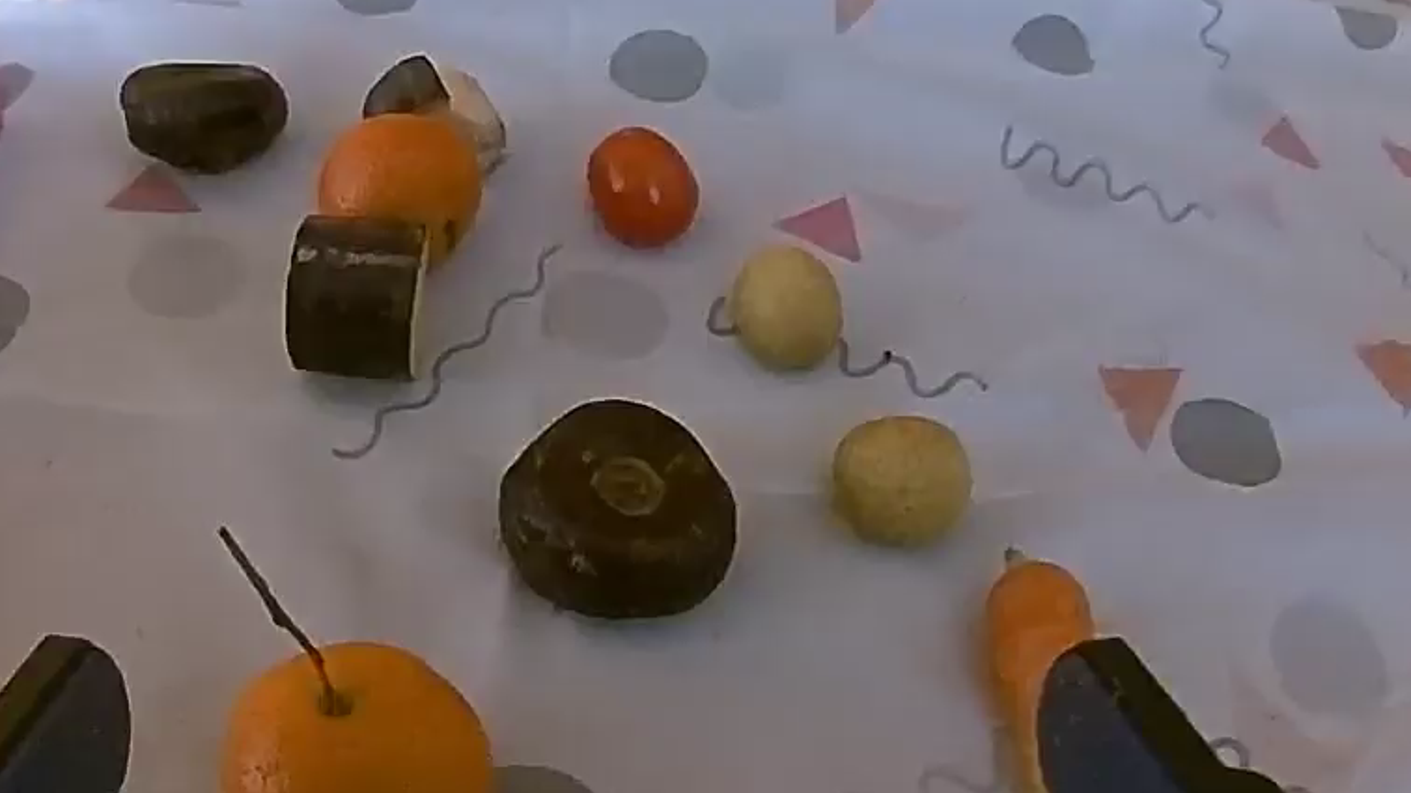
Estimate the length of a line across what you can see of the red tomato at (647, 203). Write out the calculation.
True span: about 3.2 cm
Edge pixels: (612, 132), (669, 246)
Apparent span = sqrt((669 - 612)^2 + (246 - 132)^2) = 127 px
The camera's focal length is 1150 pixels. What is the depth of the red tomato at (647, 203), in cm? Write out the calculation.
Distance = focal length * true span / apparent span = 1150 * 3.2 / 127 = 29.0 cm
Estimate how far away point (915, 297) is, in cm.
27.9
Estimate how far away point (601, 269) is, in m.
0.29
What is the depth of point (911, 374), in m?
0.26
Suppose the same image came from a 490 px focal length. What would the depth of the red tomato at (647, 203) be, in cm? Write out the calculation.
Distance = focal length * true span / apparent span = 490 * 3.2 / 127 = 12.3 cm
